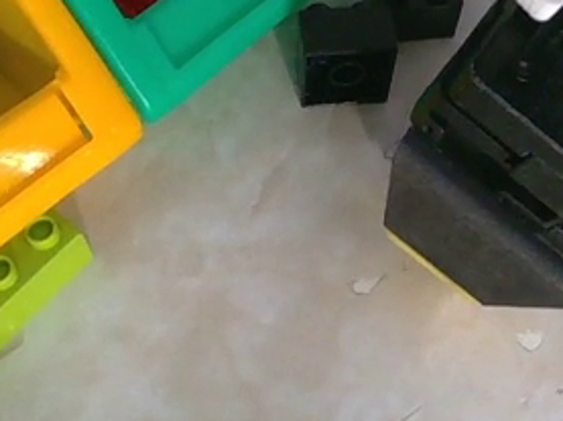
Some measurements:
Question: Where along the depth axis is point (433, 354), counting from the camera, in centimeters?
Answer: 24.7

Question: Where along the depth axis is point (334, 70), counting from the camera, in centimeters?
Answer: 26.8

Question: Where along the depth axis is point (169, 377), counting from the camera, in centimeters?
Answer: 24.4

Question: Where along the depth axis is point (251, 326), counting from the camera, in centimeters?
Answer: 25.1

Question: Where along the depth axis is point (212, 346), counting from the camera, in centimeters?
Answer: 24.8

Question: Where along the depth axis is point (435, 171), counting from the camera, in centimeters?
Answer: 18.9

